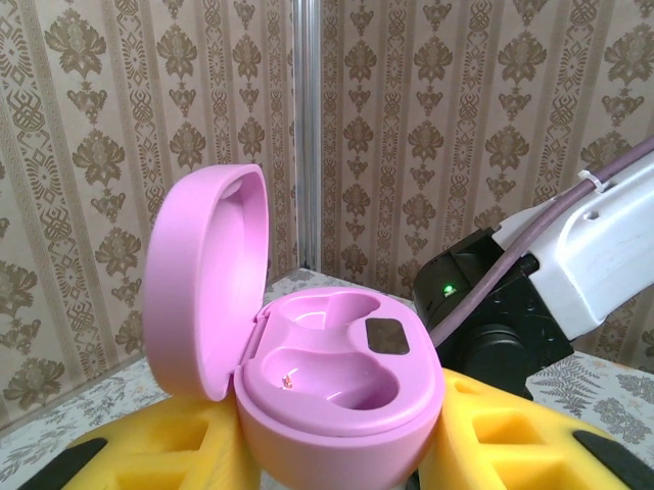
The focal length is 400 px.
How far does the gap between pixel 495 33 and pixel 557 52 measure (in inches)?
3.80

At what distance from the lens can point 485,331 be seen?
0.652 ft

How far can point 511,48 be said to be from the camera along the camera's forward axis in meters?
0.603

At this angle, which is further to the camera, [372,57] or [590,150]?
[372,57]

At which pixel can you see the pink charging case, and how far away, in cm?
[342, 392], 7.7 cm

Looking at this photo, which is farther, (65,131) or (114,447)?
(65,131)

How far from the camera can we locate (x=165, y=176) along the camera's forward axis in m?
0.611

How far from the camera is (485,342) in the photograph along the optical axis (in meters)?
0.193

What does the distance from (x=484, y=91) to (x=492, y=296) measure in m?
0.548

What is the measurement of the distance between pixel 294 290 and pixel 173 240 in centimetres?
75.4

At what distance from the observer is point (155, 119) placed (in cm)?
57.9

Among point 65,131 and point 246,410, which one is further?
point 65,131

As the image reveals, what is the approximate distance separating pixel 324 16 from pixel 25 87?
0.526 m

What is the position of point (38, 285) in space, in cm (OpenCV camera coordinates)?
(-36.8, 5.0, 49.6)

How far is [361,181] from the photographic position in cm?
82.3

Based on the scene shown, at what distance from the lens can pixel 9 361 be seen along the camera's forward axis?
1.600 ft

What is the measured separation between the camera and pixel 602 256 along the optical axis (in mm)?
196

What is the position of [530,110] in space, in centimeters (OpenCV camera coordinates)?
(31.1, -20.9, 61.3)
